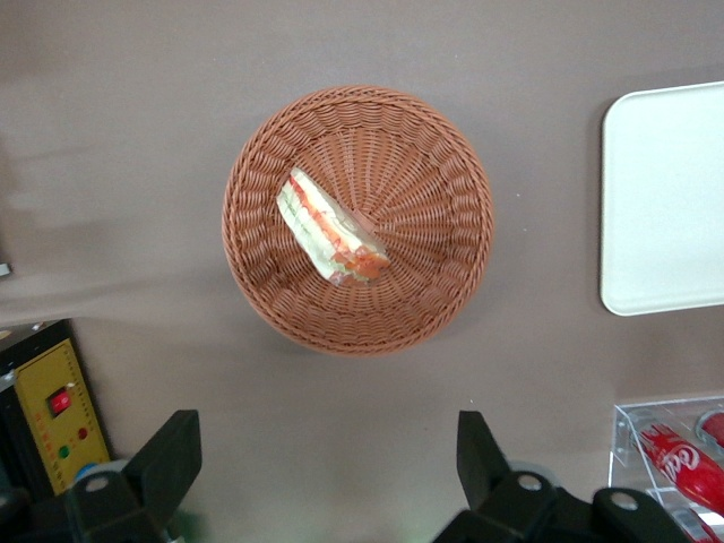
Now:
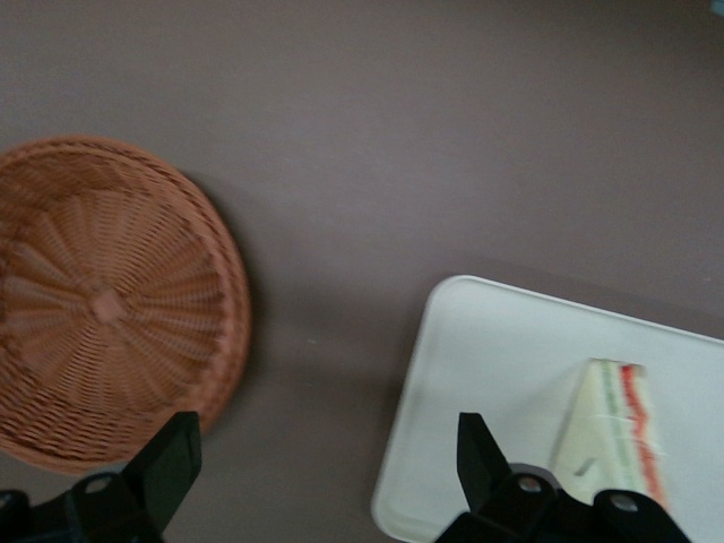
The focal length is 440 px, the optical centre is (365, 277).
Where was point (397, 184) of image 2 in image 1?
[552, 43]
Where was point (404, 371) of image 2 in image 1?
[595, 191]
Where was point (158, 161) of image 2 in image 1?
[383, 88]
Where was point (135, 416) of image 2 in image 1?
[407, 301]
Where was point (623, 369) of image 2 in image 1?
out of view
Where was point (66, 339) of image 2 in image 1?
hidden
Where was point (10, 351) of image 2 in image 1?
[296, 288]
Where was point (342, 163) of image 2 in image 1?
[503, 42]
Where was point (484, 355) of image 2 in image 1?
[655, 155]
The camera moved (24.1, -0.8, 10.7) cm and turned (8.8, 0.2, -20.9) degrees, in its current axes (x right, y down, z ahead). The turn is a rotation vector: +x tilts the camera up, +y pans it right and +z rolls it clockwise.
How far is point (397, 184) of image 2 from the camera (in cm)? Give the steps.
Same point in image 1: (552, 43)
Lens distortion: small
With the camera's turn undone = (552, 43) rotated by (-8.8, -0.2, 20.9) degrees = (596, 198)
Shift in x = 596 - 397 = 199 px
Pixels from centre = 596 - 365 = 231 px
Depth = (focal length * move right - pixels from centre * move ahead) / shift = (440 * 24.1 - 231 * 10.7) / 199 = (10604 - 2471.7) / 199 = 8132.3 / 199 = 40.9 cm
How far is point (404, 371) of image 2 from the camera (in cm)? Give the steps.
Same point in image 1: (595, 191)
Lens distortion: small
With the camera's turn undone = (595, 191) rotated by (-8.8, -0.2, 20.9) degrees = (596, 345)
Shift in x = 596 - 404 = 192 px
Pixels from centre = 596 - 365 = 231 px
Depth = (focal length * move right - pixels from centre * move ahead) / shift = (440 * 24.1 - 231 * 10.7) / 192 = (10604 - 2471.7) / 192 = 8132.3 / 192 = 42.4 cm
